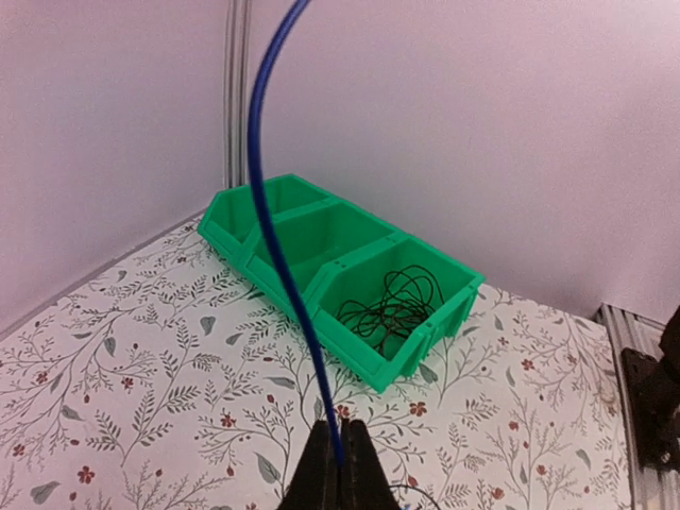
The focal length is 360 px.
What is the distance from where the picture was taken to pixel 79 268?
1.435 ft

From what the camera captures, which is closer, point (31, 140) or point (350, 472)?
point (350, 472)

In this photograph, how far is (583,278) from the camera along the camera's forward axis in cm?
50.5

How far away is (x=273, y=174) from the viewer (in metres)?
0.679

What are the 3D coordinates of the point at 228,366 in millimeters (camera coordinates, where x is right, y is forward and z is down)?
(-111, 348, 119)

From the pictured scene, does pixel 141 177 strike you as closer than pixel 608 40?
No

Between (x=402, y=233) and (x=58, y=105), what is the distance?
18.61 inches

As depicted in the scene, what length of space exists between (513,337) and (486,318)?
0.153 ft

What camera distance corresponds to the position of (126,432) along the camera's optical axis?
0.260 meters

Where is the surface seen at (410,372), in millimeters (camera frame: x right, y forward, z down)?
(75, 352, 125)

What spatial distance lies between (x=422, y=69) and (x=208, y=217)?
0.383m

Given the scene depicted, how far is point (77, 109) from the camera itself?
0.359 m

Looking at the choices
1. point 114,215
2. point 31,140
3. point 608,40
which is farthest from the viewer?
point 114,215

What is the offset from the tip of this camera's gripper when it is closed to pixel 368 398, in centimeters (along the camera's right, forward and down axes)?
(3.0, 23.9, 9.3)

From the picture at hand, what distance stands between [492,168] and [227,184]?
0.497 meters

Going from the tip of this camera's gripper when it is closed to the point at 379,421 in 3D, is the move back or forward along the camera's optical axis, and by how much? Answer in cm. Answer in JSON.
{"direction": "forward", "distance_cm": 21.8}

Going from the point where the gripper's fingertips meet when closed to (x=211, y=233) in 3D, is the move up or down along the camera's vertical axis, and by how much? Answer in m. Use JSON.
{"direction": "up", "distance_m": 0.076}

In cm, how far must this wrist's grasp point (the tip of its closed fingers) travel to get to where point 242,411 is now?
24.8

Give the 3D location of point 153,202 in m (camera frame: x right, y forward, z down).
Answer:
(-0.303, 0.543, -0.079)

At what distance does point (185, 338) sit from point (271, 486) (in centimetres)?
19.3

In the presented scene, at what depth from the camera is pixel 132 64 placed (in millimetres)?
409

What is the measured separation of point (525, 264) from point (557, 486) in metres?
0.371

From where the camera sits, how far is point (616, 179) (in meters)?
0.418

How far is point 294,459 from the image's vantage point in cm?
27.0

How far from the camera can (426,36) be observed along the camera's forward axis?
45.4cm

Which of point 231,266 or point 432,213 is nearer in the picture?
point 231,266

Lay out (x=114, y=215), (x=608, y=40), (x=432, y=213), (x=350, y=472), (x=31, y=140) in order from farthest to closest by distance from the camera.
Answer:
1. (x=432, y=213)
2. (x=114, y=215)
3. (x=608, y=40)
4. (x=31, y=140)
5. (x=350, y=472)
